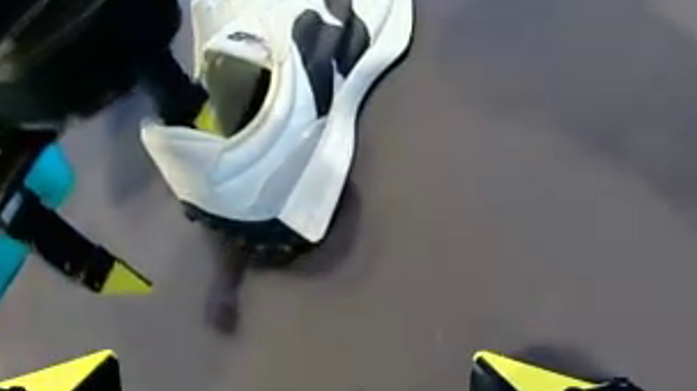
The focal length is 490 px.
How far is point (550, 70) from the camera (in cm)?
28.1
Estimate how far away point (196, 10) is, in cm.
30.5
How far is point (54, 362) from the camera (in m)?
0.388
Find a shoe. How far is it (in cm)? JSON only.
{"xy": [309, 21], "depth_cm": 29.4}
